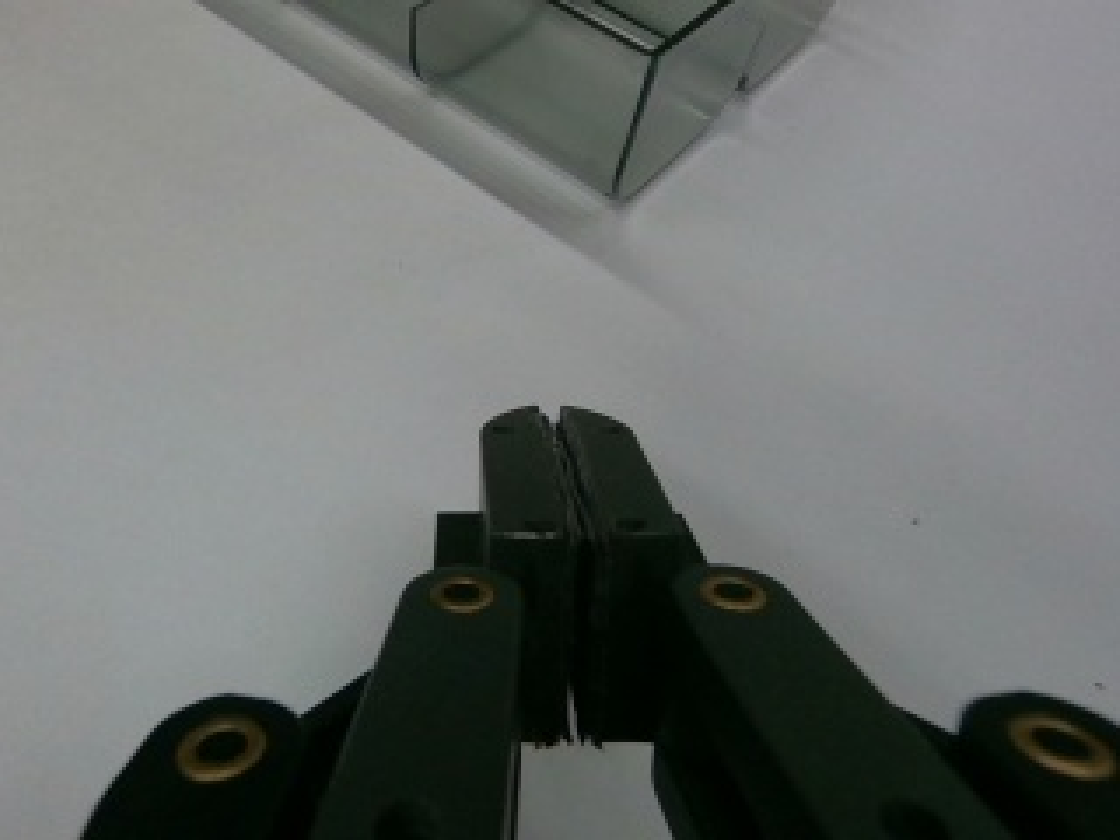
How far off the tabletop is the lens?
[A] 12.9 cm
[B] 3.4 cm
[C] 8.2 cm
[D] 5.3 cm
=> A
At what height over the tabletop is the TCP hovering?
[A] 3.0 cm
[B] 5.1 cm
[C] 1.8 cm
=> A
